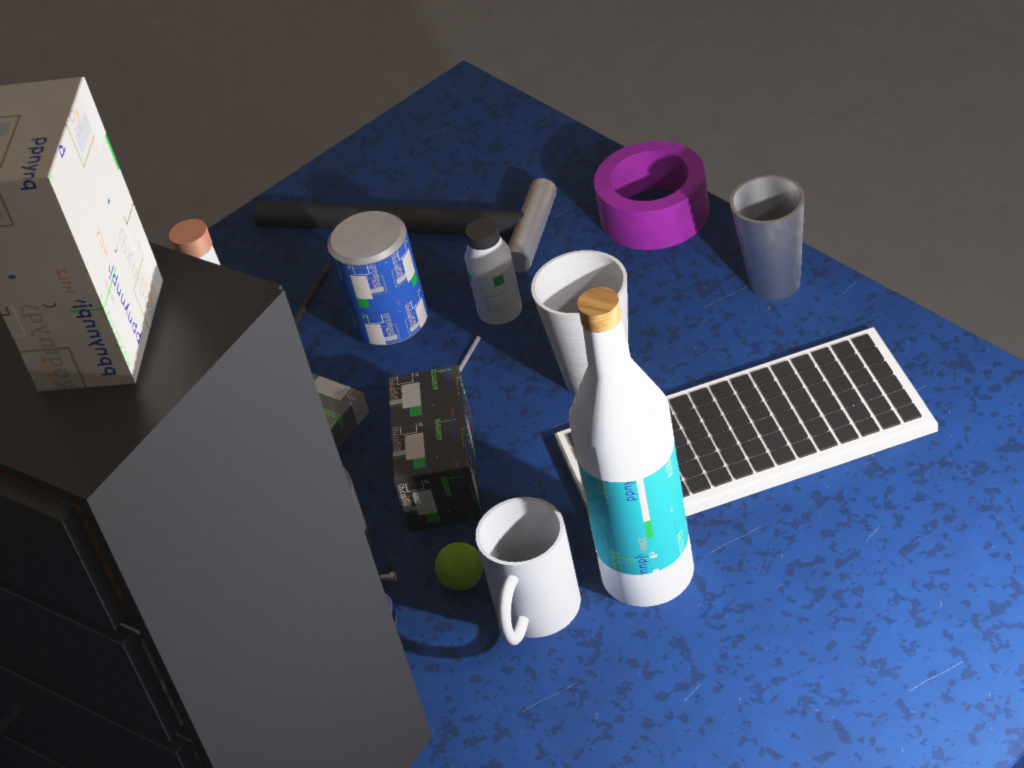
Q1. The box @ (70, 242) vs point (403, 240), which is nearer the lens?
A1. The box @ (70, 242)

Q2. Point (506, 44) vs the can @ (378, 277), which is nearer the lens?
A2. The can @ (378, 277)

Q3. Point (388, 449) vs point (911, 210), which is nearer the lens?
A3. Point (388, 449)

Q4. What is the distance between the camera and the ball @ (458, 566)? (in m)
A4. 1.61 m

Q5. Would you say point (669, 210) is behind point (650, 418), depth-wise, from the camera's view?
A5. Yep

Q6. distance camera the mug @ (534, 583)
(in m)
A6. 1.54 m

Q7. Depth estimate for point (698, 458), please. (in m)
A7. 1.68 m

